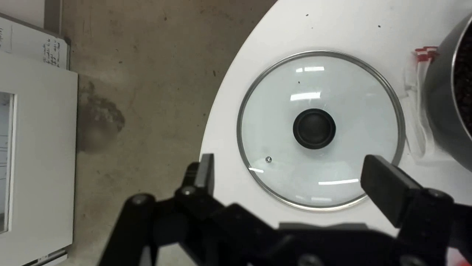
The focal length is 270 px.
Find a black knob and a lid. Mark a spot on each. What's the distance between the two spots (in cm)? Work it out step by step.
Black knob: pixel (313, 129), depth ≈ 38.3 cm
Lid: pixel (342, 136), depth ≈ 41.9 cm
Gap in the image plane ≈ 5.6 cm
Depth gap = 41.9 - 38.3 = 3.6 cm
Total distance = √(gap in the image plane² + depth gap²) = √(5.6² + 3.6²) = 6.7 cm
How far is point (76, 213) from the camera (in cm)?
153.3
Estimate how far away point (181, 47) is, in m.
1.359
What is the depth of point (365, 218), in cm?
40.7
